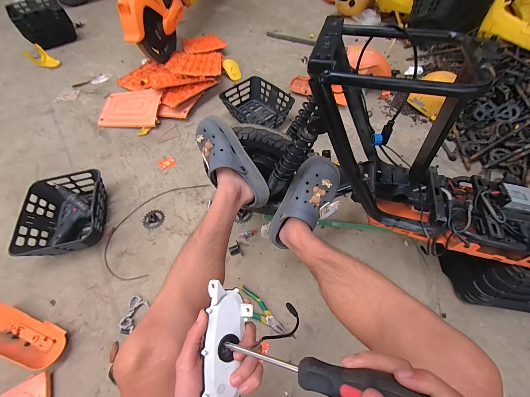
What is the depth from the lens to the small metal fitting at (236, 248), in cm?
83.5
